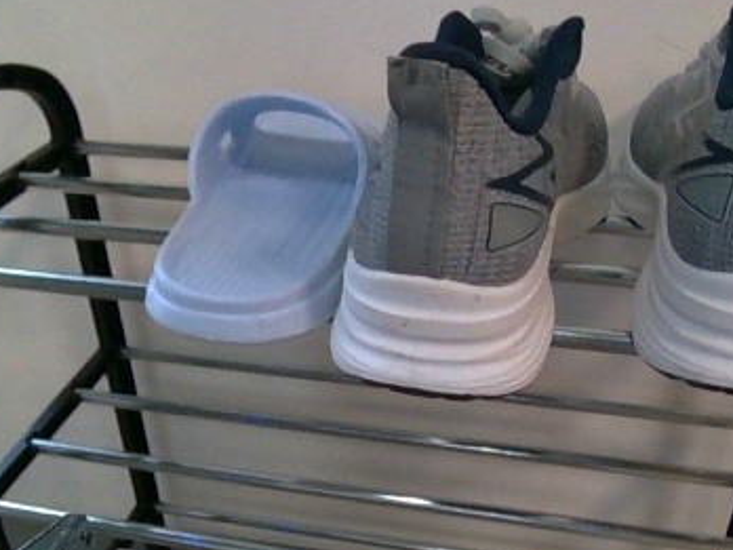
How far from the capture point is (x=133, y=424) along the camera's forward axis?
0.706 m

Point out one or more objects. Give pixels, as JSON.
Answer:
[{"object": "shoe rack", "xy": [394, 475]}]

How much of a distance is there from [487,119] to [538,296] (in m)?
0.073

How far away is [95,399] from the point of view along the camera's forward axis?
63.0 centimetres

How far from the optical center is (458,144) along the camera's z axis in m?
0.285

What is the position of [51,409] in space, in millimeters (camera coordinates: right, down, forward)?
(-227, 97, 598)

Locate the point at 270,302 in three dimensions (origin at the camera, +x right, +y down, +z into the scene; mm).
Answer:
(-39, 12, 347)

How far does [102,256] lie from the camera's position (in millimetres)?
565

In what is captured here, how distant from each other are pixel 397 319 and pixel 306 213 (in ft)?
0.405

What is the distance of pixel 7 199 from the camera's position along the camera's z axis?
19.92 inches

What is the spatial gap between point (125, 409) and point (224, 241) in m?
0.353

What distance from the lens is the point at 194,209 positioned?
17.05 inches

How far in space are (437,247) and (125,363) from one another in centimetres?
42.8

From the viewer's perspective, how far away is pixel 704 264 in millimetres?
287

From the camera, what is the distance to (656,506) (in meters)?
0.659
